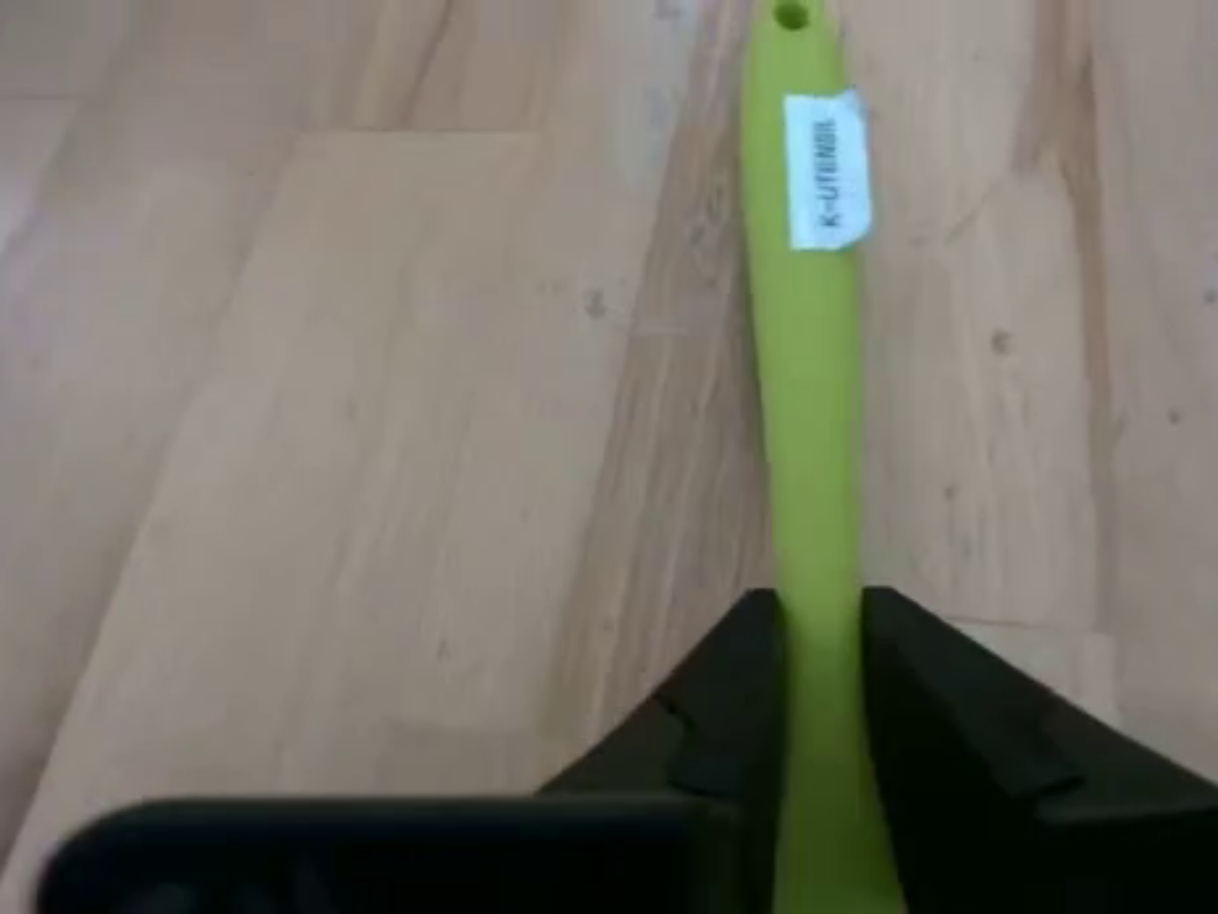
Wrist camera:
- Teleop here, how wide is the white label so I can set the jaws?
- 1.1 cm
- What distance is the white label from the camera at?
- 12.1 cm
